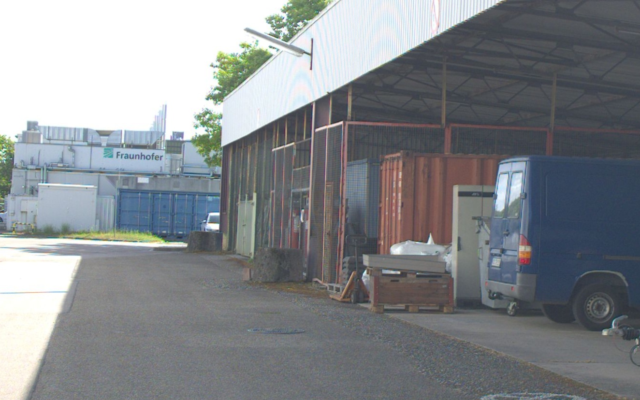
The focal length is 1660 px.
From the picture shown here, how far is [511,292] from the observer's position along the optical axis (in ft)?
73.8

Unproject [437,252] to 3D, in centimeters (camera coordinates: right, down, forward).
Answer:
(197, 88, 2783)

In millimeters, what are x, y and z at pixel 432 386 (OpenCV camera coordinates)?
(994, 1637, 14640)

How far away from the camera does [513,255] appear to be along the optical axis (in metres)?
22.7

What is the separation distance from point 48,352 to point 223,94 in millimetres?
55603

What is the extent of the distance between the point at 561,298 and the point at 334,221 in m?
13.9

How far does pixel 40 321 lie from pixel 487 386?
9081 mm

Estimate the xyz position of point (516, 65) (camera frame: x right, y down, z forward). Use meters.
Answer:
(4.68, -3.17, 39.58)

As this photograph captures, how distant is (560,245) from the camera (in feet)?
71.1

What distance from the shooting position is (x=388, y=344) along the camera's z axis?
19338 millimetres

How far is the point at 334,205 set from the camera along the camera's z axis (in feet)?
116

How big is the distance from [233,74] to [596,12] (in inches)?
1725

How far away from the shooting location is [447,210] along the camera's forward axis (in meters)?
29.1

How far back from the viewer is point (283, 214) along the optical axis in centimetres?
4677

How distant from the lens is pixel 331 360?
16.9 meters

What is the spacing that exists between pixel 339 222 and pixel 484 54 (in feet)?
20.4

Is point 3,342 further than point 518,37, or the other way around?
point 518,37

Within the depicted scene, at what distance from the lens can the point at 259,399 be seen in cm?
1335

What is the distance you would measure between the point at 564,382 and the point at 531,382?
312 millimetres

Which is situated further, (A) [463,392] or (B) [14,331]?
(B) [14,331]

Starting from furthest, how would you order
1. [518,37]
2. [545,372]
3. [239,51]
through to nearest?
[239,51] > [518,37] > [545,372]

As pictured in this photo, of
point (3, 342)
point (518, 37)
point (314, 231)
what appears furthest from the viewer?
point (314, 231)

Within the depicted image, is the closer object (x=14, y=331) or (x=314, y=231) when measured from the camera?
(x=14, y=331)
